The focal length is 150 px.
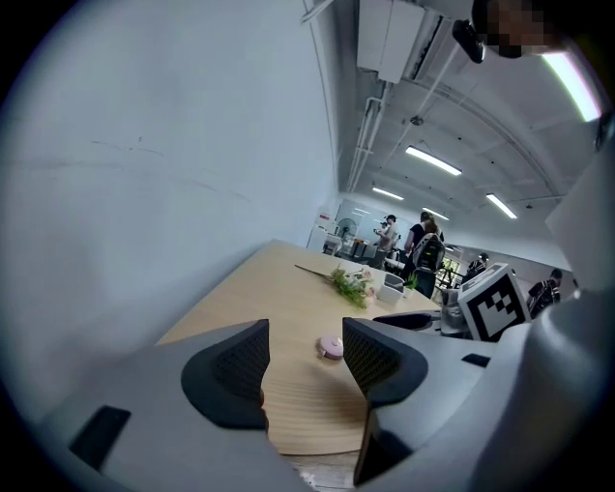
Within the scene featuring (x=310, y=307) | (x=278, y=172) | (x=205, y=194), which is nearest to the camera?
(x=310, y=307)

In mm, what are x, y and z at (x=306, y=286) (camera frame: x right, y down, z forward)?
(-4, 130, 456)

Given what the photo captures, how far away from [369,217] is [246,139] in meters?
4.546

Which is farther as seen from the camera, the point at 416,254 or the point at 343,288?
the point at 416,254

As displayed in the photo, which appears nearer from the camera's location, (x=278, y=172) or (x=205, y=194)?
(x=205, y=194)

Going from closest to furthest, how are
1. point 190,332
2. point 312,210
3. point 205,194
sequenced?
point 190,332 → point 205,194 → point 312,210

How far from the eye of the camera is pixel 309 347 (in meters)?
0.221

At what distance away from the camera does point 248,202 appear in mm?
678

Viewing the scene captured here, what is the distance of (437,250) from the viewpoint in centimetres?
138.9

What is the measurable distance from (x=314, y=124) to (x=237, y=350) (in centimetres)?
156.7

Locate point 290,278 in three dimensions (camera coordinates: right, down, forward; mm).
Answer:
(-56, 110, 478)

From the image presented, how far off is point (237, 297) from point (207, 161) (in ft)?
1.413

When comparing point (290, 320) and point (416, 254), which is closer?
point (290, 320)

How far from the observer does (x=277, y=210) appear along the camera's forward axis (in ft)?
3.341

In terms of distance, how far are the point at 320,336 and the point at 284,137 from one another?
98.7 centimetres

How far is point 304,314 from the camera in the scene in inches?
12.18

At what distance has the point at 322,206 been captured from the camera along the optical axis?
9.242 ft

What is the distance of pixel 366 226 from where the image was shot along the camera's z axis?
4.383 meters

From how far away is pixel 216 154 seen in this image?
397mm

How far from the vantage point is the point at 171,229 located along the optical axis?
333 millimetres

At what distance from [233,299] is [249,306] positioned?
0.041m

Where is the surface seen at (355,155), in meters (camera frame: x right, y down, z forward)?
(1.127, -2.137, 3.047)

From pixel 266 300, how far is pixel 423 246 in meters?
1.891
